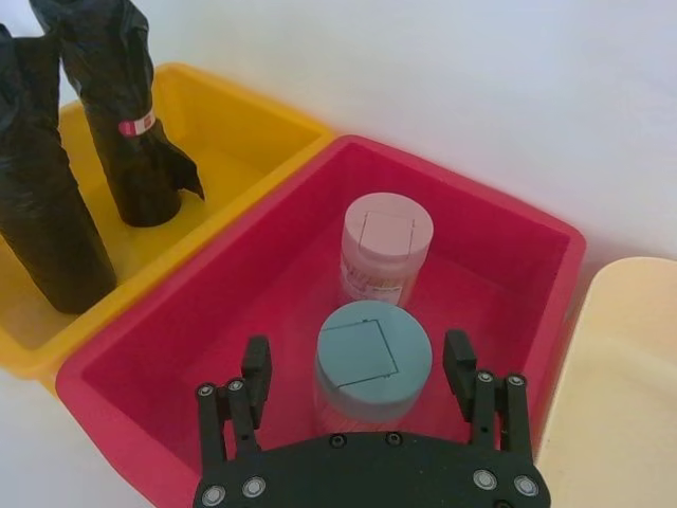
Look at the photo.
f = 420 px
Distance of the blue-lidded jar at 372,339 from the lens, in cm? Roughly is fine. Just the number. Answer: 18
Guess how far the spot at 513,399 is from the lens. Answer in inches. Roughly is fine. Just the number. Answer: 5
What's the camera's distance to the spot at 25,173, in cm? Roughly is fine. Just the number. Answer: 19
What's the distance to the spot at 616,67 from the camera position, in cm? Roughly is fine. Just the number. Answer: 21
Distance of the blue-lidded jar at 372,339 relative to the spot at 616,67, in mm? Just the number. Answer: 185
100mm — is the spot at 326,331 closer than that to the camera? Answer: nope
